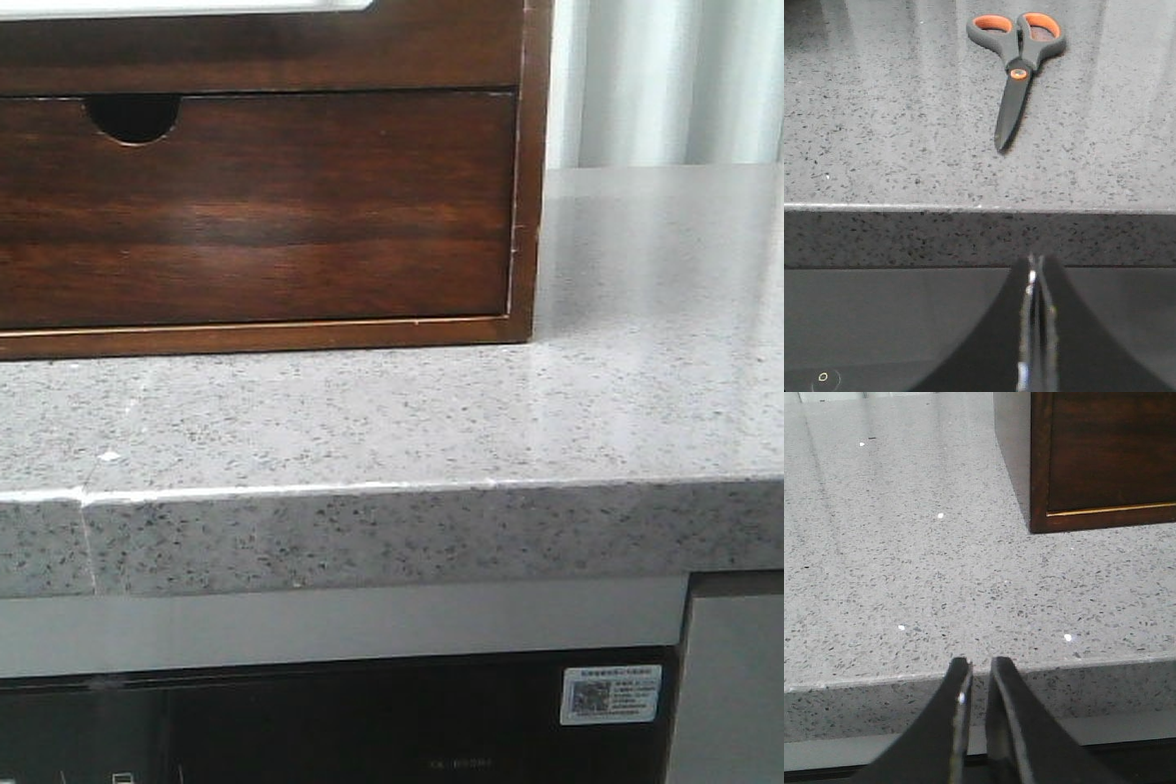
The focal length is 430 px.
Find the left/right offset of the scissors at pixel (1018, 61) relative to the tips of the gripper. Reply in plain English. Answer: Should be 1.0 cm to the left.
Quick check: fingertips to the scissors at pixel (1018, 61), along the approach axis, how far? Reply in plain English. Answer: About 21.2 cm.
